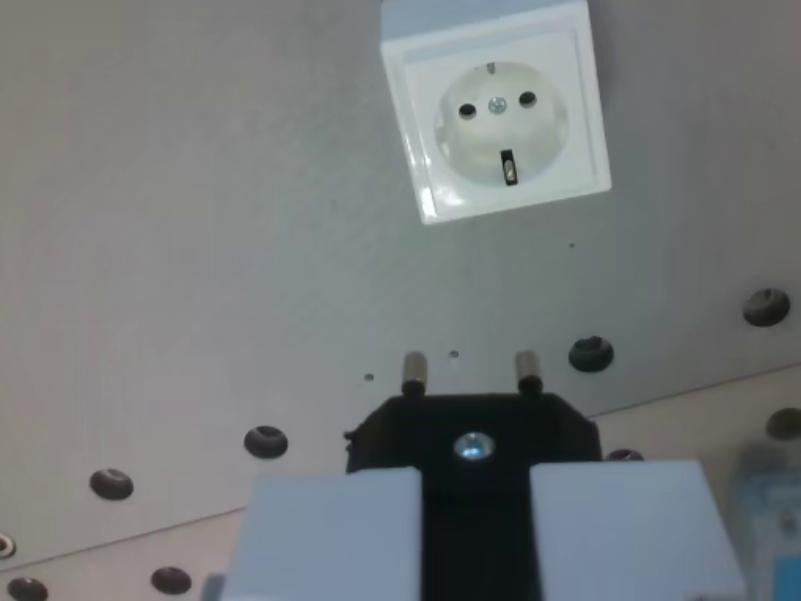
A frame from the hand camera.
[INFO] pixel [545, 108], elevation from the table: 4 centimeters
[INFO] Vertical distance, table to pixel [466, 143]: 4 centimeters
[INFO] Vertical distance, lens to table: 31 centimeters
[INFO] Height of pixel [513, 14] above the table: 4 centimeters
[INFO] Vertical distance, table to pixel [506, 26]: 5 centimeters
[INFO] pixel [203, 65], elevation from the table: 0 centimeters
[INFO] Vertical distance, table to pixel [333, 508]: 24 centimeters
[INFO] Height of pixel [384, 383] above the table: 0 centimeters
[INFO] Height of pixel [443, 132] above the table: 5 centimeters
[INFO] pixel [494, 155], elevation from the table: 4 centimeters
